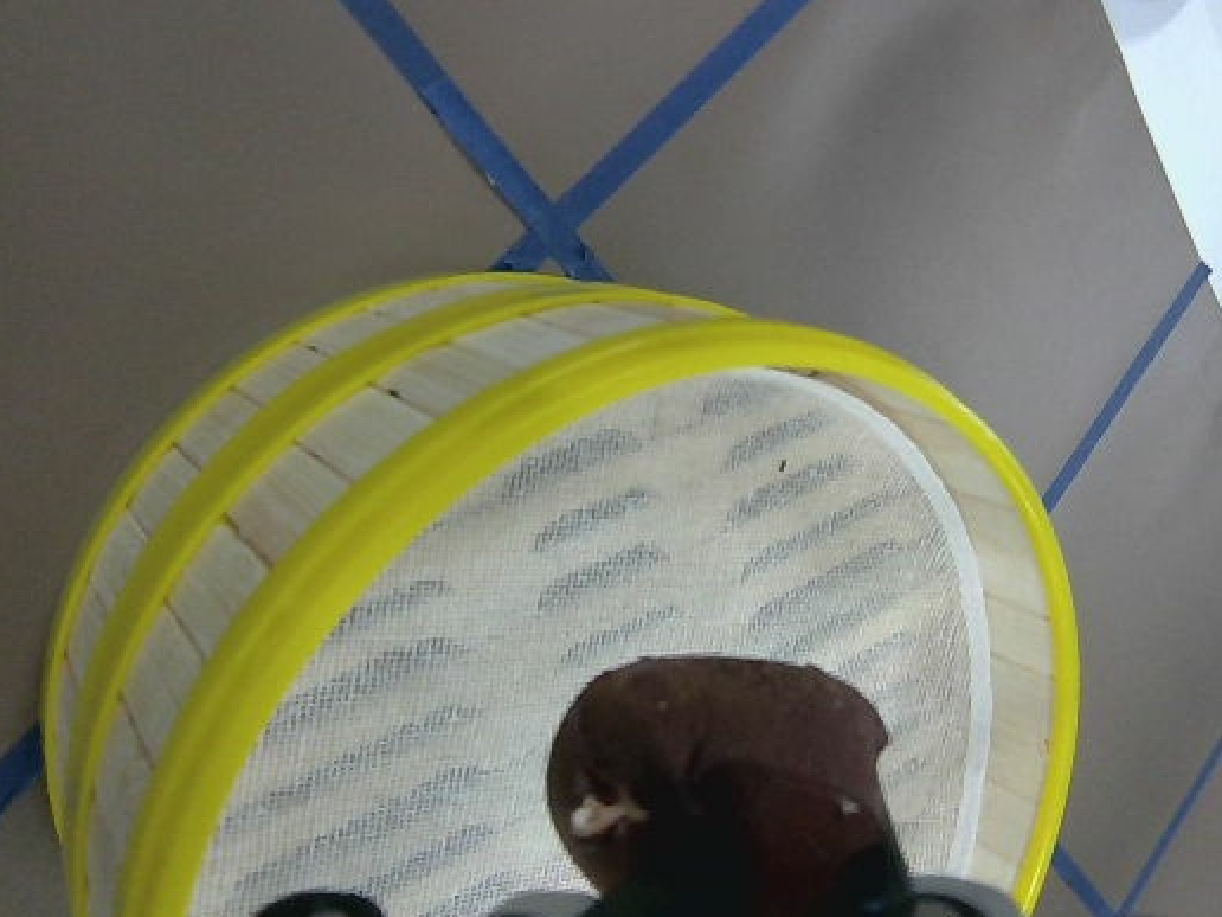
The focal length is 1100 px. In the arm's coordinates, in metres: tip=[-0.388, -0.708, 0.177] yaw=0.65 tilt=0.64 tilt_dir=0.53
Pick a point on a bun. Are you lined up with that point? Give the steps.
Bun: pixel (721, 759)
Where the gripper would land if lowered vertically: (457, 622)
Gap right in the image ≈ -0.019 m, after correcting for the viewing angle (in raw pixels, the point is right of the landing spot)
Gap up in the image ≈ 0.022 m, after correcting for the viewing angle (in raw pixels, the point is below the landing spot)
Image right, in the arm's axes = (cos(yaw), sin(yaw)) = (cos(0.65), sin(0.65)) = (0.796, 0.605)
Image up, in the arm's axes = (-sin(yaw), cos(yaw)) = (-0.605, 0.796)
Move = gap right × image right + gap up × image up = -0.019 × (0.796, 0.605) + 0.022 × (-0.605, 0.796) = (-0.028, 0.006) m
Goal = tip + move = (-0.388, -0.708) + (-0.028, 0.006) = (-0.416, -0.702) m
Length of the move = √((-0.028)² + 0.006²) = 0.029 m
Lined up (within 0.02 m)? 0.029 ≥ 0.02, so no
